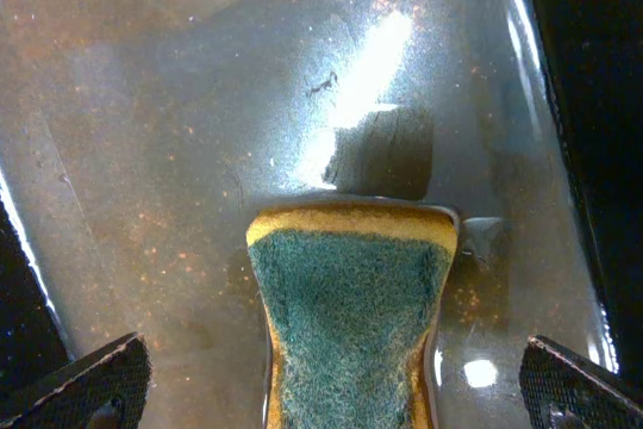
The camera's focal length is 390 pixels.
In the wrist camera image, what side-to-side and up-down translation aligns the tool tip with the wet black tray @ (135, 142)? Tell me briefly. Slide 6.5 cm left and 4.0 cm up.
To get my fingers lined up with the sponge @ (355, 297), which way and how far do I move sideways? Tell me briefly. I'd say 0.6 cm right.
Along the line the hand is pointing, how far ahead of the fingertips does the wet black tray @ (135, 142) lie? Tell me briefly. Roughly 5.1 cm ahead of the tips.
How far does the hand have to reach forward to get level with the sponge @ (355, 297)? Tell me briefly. Roughly 1.4 cm ahead of the tips.
